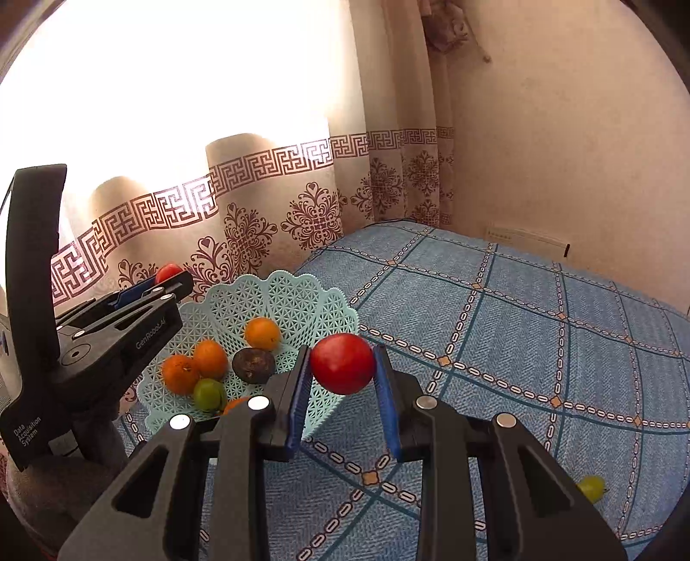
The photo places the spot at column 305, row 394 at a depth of 97 millimetres.
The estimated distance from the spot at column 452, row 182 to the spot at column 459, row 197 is 90 millimetres.
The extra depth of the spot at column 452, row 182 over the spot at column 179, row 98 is 813 millimetres.
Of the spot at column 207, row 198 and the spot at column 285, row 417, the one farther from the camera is the spot at column 207, row 198.
